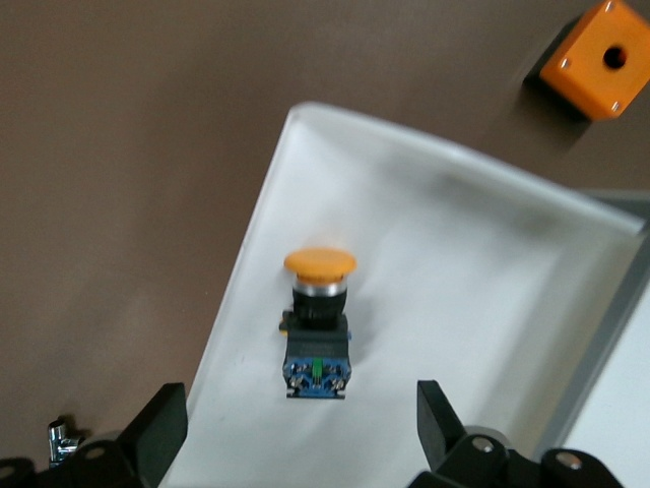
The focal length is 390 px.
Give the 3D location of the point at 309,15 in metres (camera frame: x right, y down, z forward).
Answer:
(-0.019, -0.235, 0.399)

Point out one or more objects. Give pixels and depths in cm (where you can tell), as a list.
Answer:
- white drawer floor [457,286]
- yellow button [317,325]: 27.0 cm

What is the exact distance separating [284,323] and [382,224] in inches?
4.05

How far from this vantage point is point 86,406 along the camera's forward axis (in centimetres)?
48.2

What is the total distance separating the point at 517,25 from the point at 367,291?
324 mm

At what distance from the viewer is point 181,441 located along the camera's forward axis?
14.5 cm

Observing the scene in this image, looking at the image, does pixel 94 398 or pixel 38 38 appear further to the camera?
pixel 94 398

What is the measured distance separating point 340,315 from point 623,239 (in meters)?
0.203

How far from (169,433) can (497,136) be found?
0.415 metres

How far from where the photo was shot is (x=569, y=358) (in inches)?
11.21

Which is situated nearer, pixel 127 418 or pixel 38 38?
pixel 38 38

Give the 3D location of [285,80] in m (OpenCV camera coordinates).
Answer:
(-0.044, -0.173, 0.411)

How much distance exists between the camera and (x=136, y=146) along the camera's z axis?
423 millimetres

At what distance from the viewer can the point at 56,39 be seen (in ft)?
1.317

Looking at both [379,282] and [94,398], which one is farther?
[94,398]

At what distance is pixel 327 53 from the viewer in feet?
1.334

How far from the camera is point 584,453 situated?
0.322 feet

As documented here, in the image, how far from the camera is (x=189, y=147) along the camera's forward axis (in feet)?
1.389
